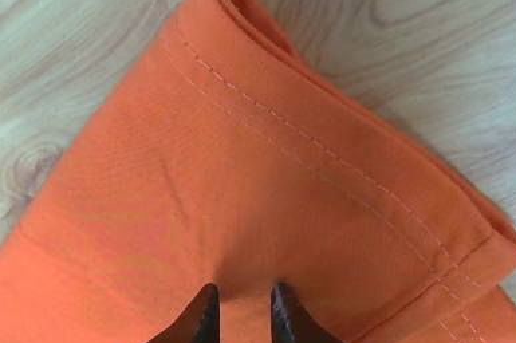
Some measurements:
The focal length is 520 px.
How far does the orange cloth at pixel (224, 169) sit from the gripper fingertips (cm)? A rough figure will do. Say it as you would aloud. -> four centimetres
